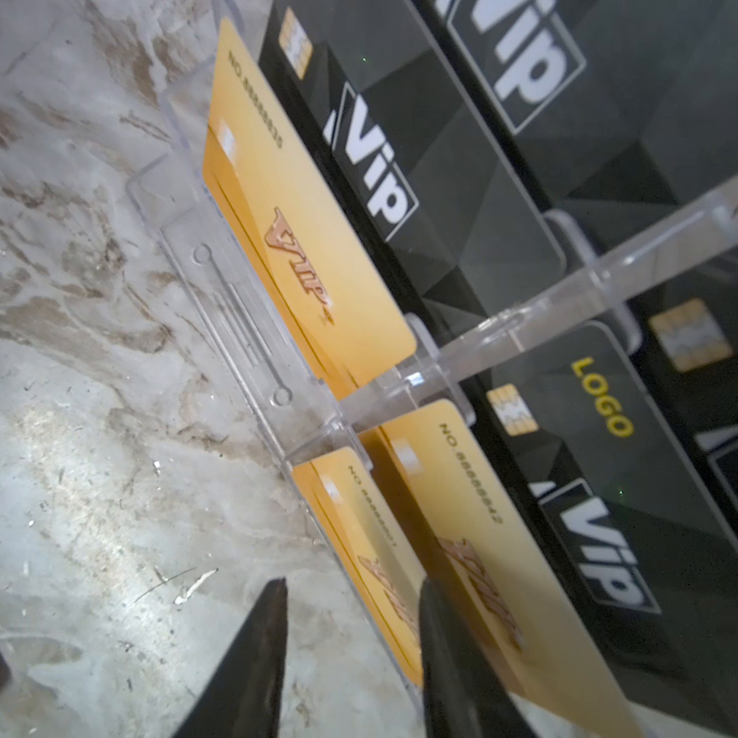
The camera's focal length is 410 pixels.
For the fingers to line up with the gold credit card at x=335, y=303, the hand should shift 0.006 m to the left.
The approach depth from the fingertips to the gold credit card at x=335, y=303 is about 0.043 m.
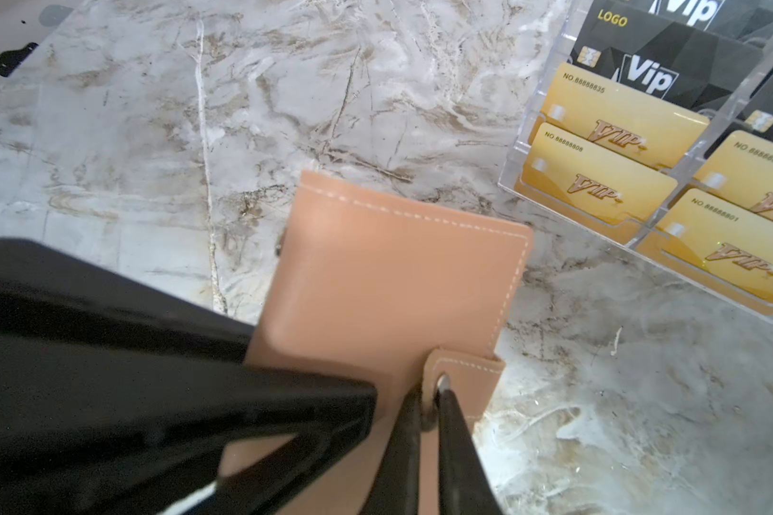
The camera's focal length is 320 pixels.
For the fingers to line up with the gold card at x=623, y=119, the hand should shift 0.113 m to the right.
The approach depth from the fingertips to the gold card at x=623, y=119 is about 0.136 m.
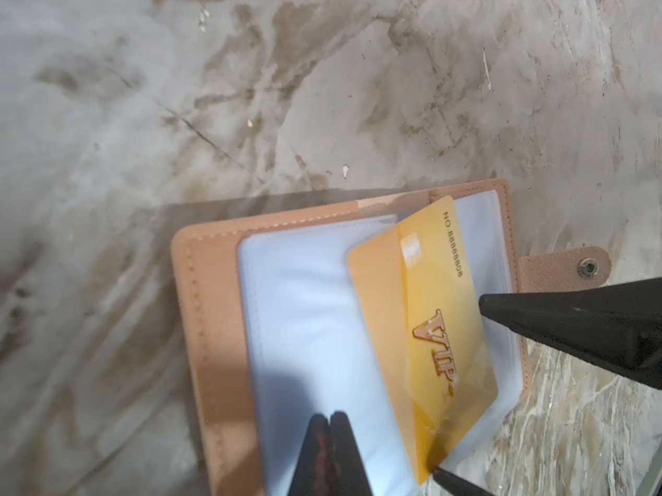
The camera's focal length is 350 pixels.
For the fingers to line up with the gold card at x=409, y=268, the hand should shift 0.028 m to the right.
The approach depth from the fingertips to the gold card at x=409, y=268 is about 0.042 m.
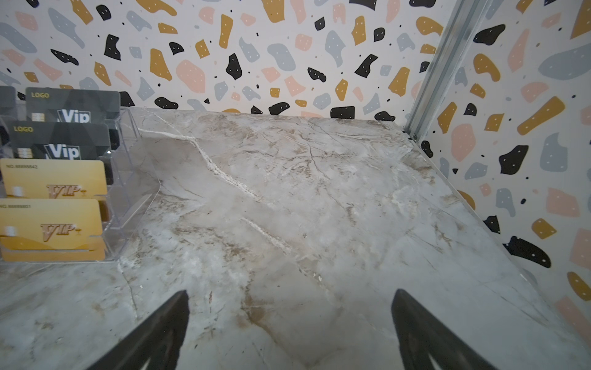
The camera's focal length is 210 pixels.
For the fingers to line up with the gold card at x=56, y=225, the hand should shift 0.206 m to the left.
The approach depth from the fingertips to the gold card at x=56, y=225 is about 0.081 m.
